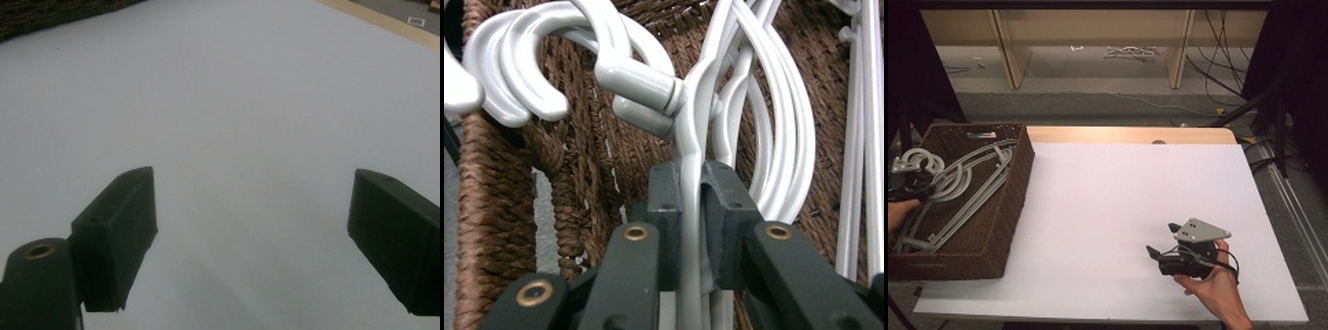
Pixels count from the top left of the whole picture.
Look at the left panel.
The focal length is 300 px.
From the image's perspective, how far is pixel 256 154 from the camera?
23.1 cm

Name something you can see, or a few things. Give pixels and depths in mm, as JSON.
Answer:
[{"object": "bare white sheet", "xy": [244, 103], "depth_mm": 268}]

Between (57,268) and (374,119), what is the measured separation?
0.273 meters

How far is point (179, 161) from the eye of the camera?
0.732 ft

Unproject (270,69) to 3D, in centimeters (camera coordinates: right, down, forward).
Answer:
(5.2, -9.8, 30.5)

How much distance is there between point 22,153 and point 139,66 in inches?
5.26

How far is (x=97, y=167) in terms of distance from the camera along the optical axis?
21.6 cm

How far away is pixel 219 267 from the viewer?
17.4 centimetres

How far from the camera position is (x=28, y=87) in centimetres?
26.8

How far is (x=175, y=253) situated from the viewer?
0.587 ft

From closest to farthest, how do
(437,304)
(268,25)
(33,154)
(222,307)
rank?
(437,304)
(222,307)
(33,154)
(268,25)

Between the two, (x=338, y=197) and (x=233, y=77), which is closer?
(x=338, y=197)

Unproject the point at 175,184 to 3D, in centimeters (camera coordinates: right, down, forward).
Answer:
(-3.1, 1.4, 21.0)

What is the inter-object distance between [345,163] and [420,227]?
16.6cm

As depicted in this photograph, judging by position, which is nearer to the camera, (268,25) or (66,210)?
(66,210)

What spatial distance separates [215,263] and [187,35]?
0.869 feet

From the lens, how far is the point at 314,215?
199mm

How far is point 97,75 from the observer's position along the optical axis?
28.4 centimetres
